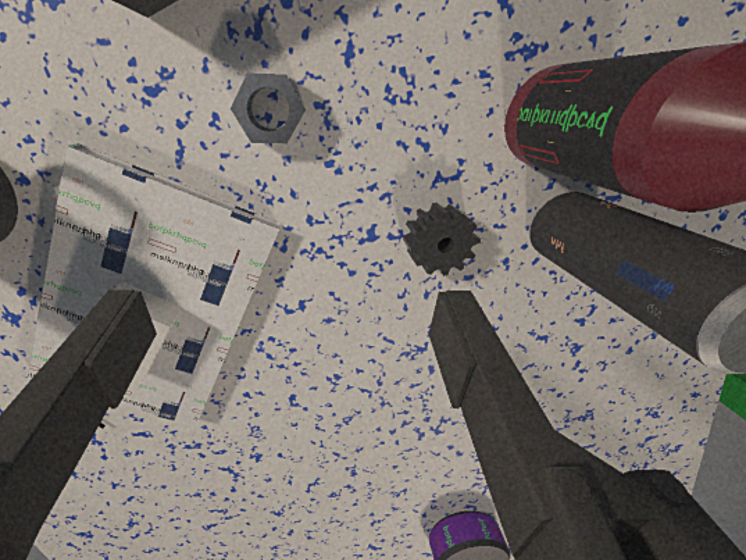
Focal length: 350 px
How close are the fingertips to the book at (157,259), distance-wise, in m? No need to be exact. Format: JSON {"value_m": 0.18}
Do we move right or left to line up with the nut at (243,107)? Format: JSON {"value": "left"}
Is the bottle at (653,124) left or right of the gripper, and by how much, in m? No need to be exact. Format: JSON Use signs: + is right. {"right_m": 0.14}
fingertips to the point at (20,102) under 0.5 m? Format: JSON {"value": true}
